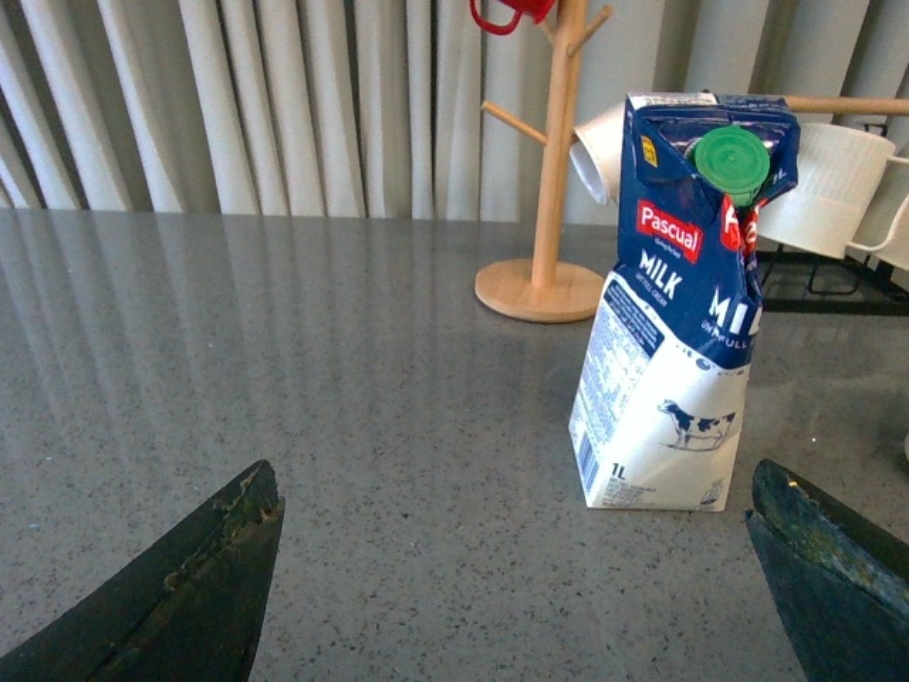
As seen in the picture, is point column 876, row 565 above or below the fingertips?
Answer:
Below
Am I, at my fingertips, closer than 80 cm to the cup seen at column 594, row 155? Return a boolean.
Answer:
True
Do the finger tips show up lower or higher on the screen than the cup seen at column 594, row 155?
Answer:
Lower
